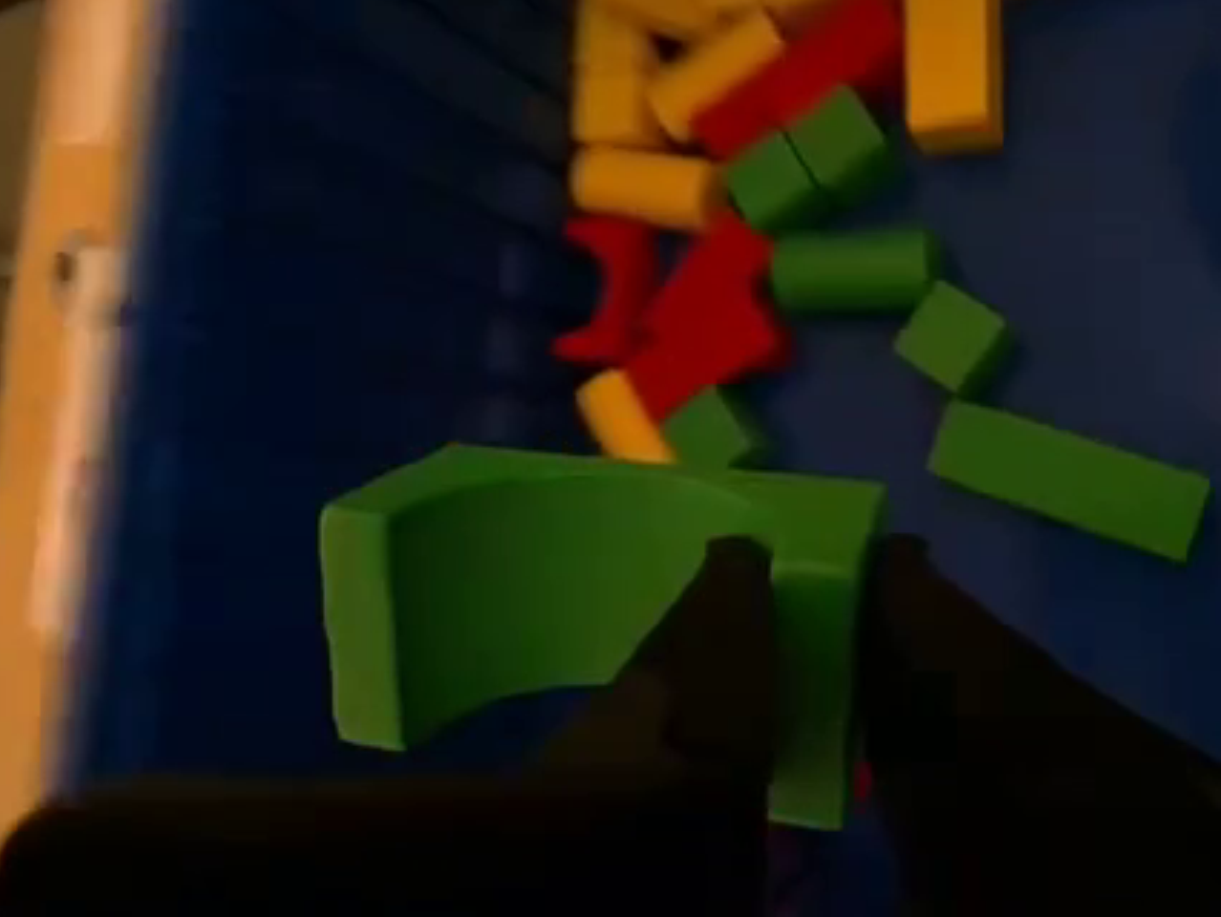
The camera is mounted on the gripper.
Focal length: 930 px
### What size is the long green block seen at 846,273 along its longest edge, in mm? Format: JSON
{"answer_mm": 63}

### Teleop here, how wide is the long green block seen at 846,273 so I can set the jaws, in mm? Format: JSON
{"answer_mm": 29}

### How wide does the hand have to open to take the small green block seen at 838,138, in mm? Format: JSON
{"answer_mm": 32}

